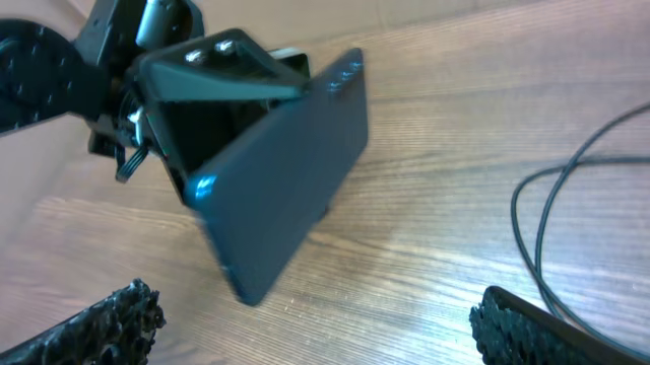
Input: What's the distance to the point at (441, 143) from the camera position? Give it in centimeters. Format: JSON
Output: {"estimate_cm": 40.1}
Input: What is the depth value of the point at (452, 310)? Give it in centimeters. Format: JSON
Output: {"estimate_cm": 30.7}
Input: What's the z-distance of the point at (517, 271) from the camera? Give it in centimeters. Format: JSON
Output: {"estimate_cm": 30.2}
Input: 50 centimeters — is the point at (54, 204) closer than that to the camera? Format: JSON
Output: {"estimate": false}
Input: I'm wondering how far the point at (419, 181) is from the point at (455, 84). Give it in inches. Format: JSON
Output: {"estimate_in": 6.0}
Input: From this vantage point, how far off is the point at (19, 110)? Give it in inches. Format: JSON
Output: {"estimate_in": 7.3}
